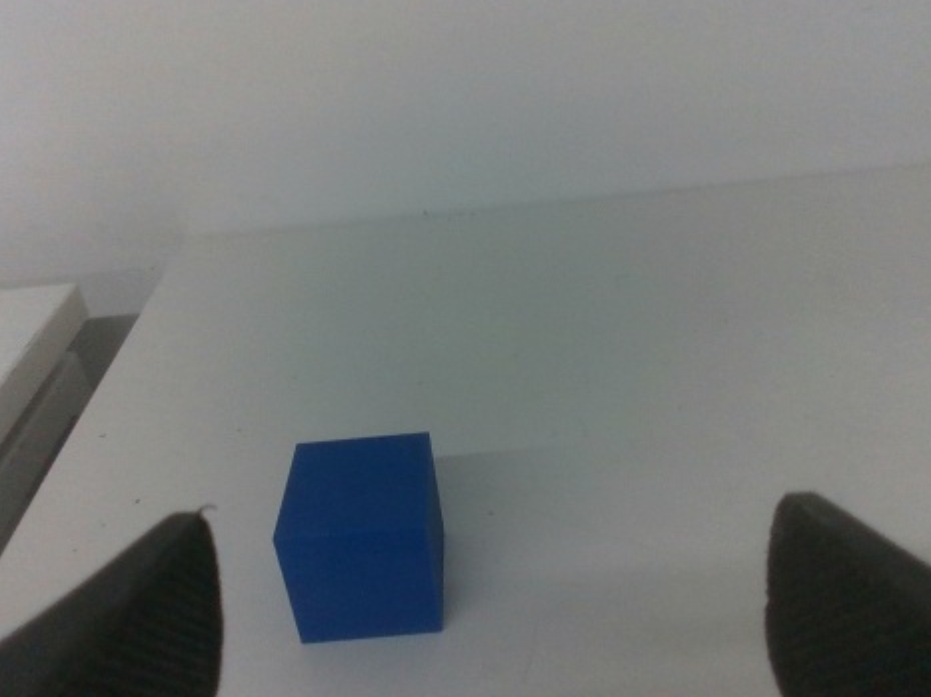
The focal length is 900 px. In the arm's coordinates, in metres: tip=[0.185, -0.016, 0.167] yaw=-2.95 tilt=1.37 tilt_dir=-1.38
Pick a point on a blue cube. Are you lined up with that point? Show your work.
Blue cube: at (358, 540)
Spot straight below the gripper: below the picture
Error right in the picture ~ -0.043 m
Error up in the picture ~ 0.124 m
Picture right, in the arm's axes = (cos(yaw), sin(yaw)) = (cos(-2.95), sin(-2.95)) = (-0.982, -0.190)
Picture up, in the arm's axes = (-sin(yaw), cos(yaw)) = (0.190, -0.982)
Move = error right * picture right + error up * picture up = -0.043 * (-0.982, -0.190) + 0.124 * (0.190, -0.982) = (0.066, -0.114) m
New position = tip + move = (0.185, -0.016) + (0.066, -0.114) = (0.251, -0.130) m
Length of the move = sqrt(0.066**2 + (-0.114)**2) = 0.132 m
Lined up (within 0.02 m)? 0.132 >= 0.02, so no
